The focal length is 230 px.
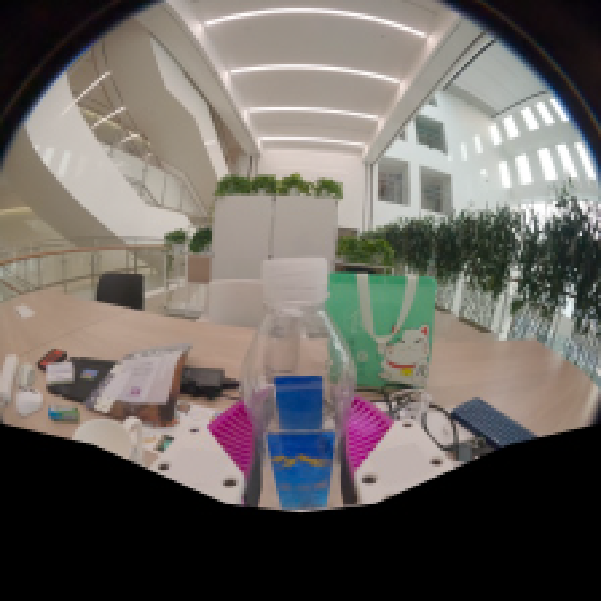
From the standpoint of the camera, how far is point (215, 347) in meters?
0.651

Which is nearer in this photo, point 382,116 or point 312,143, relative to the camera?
point 382,116

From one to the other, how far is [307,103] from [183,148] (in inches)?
130.68

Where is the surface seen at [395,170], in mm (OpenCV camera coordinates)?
(2752, -3782, 5725)

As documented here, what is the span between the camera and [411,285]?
17.41 inches

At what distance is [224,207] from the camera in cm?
264.3

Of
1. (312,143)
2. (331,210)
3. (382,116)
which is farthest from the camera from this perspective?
(312,143)

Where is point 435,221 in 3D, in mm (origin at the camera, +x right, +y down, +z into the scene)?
(2197, -1277, 3236)

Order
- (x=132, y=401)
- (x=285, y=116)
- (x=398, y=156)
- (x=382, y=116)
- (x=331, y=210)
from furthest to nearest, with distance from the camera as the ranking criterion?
(x=398, y=156), (x=285, y=116), (x=382, y=116), (x=331, y=210), (x=132, y=401)

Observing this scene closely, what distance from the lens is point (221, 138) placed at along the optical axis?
17.072ft

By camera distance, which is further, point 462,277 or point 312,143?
point 312,143

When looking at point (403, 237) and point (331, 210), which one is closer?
point (331, 210)

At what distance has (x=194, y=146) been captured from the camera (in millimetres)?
4323

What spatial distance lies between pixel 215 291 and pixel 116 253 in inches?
155.72

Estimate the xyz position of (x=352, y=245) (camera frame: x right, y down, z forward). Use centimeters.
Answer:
(62.2, -65.8, 277.9)

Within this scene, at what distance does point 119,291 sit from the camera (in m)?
1.251

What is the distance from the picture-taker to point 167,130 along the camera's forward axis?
3520mm

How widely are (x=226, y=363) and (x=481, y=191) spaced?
566.0cm

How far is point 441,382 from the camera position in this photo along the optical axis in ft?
1.678

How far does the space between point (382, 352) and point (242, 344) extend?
418 mm

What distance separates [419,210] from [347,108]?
11.277 ft

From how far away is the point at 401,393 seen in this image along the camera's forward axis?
1.402 feet

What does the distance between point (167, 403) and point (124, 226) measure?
4.483 meters
